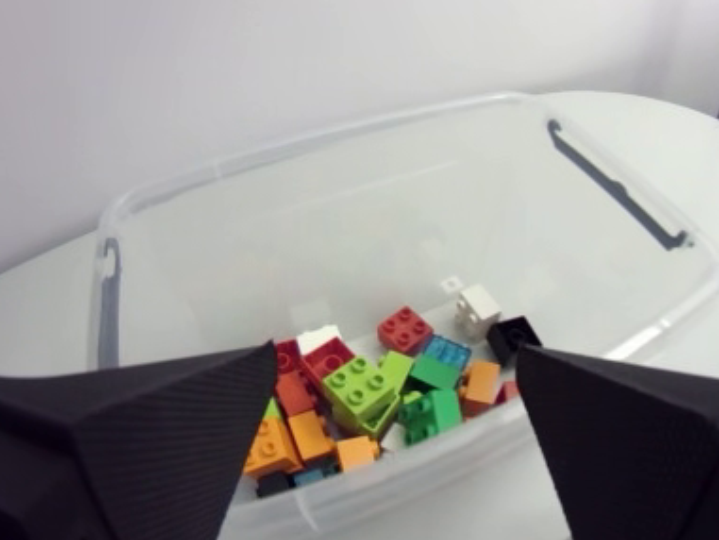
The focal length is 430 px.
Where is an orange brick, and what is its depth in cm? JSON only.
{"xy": [272, 455], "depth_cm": 22.9}
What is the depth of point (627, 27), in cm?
67.7
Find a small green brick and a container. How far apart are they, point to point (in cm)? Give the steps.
Small green brick: at (433, 376), depth ≈ 28.3 cm
Container: at (334, 227), depth ≈ 27.0 cm
Offset in the image plane ≈ 12.0 cm
Depth offset = 28.3 - 27.0 = 1.3 cm
Straight-line distance = √(offset in the image plane² + depth offset²) = √(12.0² + 1.3²) = 12.1 cm
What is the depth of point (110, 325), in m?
0.16
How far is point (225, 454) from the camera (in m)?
0.08
